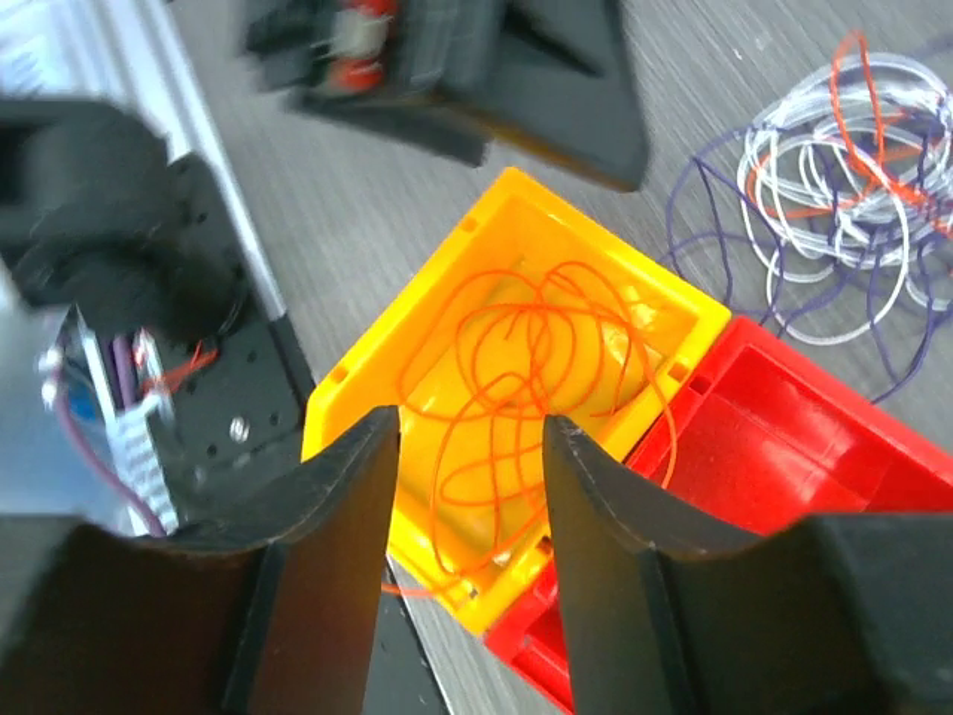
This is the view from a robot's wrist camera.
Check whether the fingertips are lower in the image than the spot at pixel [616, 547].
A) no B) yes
A)
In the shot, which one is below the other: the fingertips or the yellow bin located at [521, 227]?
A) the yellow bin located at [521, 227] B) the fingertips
B)
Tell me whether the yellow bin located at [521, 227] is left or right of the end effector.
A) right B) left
A)
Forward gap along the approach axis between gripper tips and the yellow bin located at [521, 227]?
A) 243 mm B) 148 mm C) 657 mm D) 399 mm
B)
